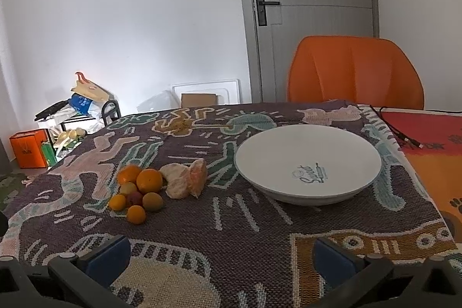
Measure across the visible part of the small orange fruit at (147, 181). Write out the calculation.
Actual size: about 3.8 cm
Endpoints: (136, 181), (162, 181)
Size in pixels = 162 - 136 = 26 px
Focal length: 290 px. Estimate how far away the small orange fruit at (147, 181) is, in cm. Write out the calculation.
Depth = focal length * actual size / size in pixels = 290 * 3.8 / 26 = 42.4 cm
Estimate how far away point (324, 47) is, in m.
0.854
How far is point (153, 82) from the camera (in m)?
1.965
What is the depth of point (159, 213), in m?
0.372
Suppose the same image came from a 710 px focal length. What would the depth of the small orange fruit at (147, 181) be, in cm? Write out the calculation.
Depth = focal length * actual size / size in pixels = 710 * 3.8 / 26 = 103.8 cm
